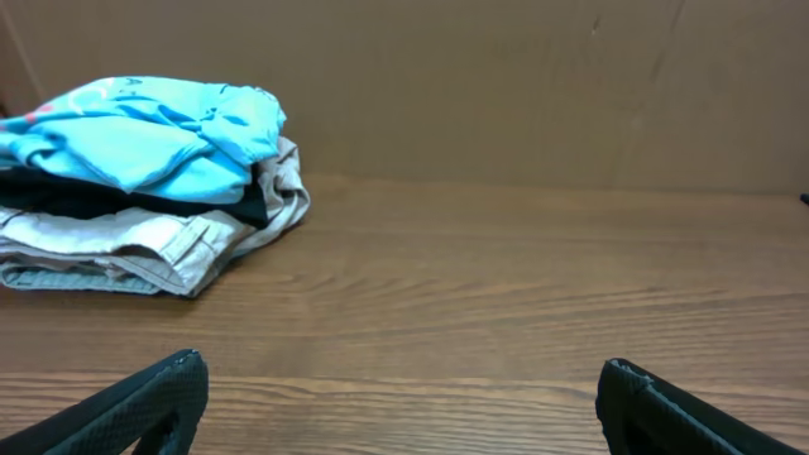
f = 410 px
### With the least rotation, the arm should get the black garment near <34, 191> off the edge of the image. Should the camera yaw left or right?
right

### In an unaltered print of this photo, which half, right or left, should you tell a friend to check for the part of the black garment near <34, 191>?
left

